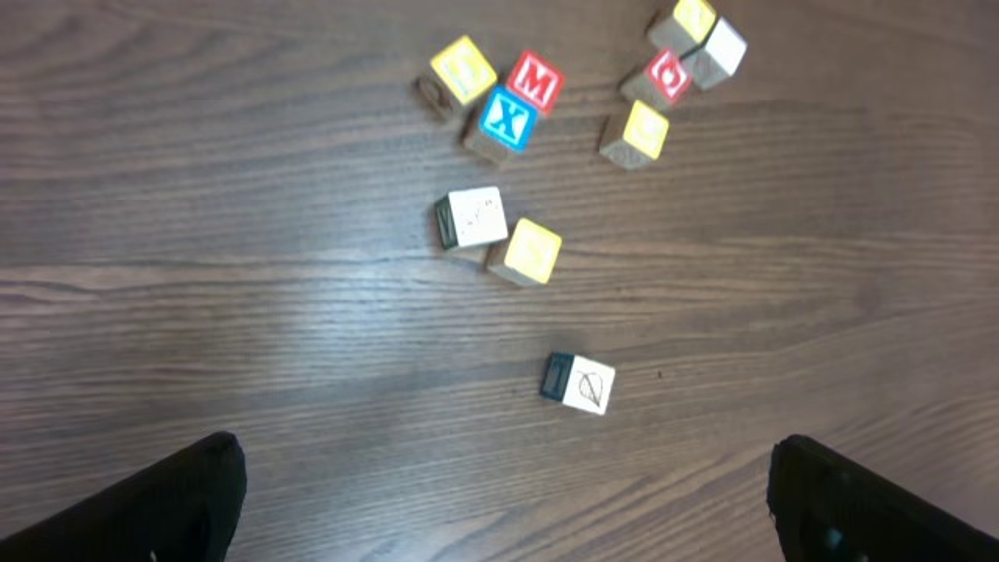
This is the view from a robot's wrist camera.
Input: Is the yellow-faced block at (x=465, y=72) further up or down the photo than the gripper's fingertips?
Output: up
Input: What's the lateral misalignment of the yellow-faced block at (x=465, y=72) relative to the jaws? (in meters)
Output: left by 0.020
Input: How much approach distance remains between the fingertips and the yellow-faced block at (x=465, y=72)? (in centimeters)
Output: 23.9
